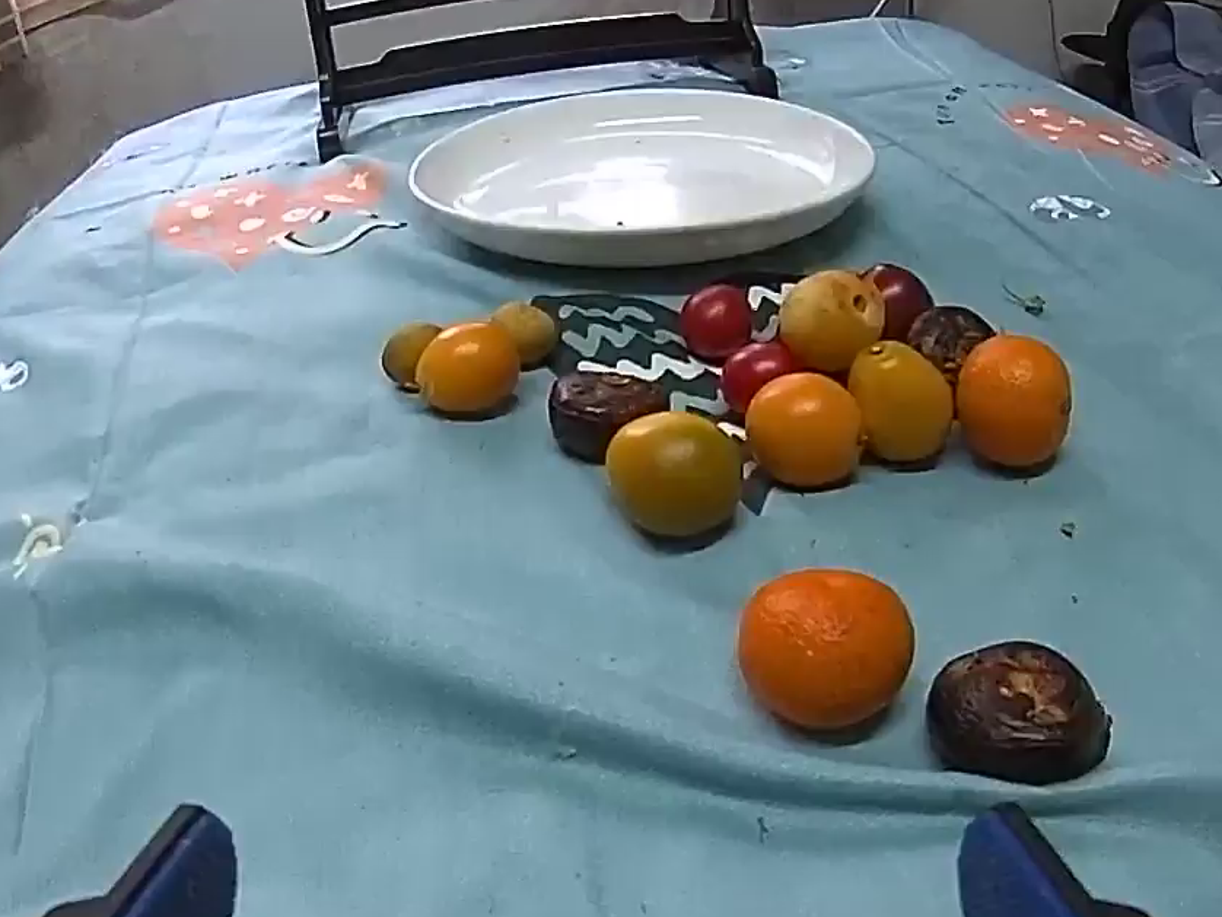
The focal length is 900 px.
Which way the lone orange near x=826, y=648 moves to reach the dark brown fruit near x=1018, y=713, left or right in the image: right.
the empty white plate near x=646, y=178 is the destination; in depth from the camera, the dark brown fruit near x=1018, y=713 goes farther
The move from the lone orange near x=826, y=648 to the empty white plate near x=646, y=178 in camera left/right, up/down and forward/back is 2.4 cm left, 24.1 cm up and 28.3 cm forward.
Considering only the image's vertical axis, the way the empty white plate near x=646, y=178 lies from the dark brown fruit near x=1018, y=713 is up.
